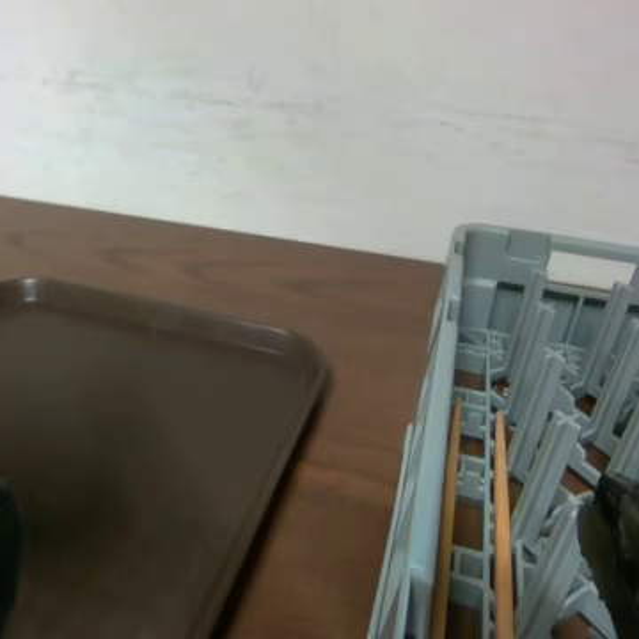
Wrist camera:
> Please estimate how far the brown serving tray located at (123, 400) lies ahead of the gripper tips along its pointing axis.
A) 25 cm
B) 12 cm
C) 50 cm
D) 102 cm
A
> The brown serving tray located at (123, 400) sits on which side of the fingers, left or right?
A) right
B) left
B
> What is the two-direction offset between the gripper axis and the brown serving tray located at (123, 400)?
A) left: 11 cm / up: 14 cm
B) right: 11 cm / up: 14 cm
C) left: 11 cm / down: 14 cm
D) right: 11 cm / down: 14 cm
C
